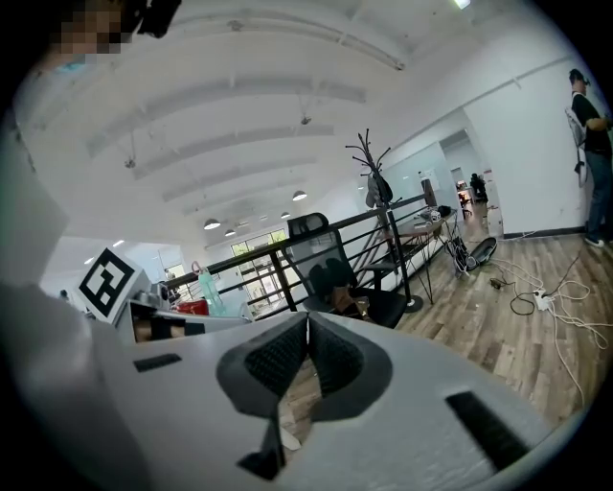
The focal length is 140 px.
Operator: Compare the surface at (239, 176) with the chair: which one is closer to the camera?
Robot: chair
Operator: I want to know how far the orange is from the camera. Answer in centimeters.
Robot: Orange not visible.
Operator: Please tell me the depth of the surface at (296, 157) as seen from the camera. Answer in centimeters.
Robot: 434
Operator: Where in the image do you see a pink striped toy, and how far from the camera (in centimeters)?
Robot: Not in the image.
Operator: Of the two, the surface at (381, 132) and the surface at (257, 140), which is closest to the camera?
Robot: surface at (381, 132)
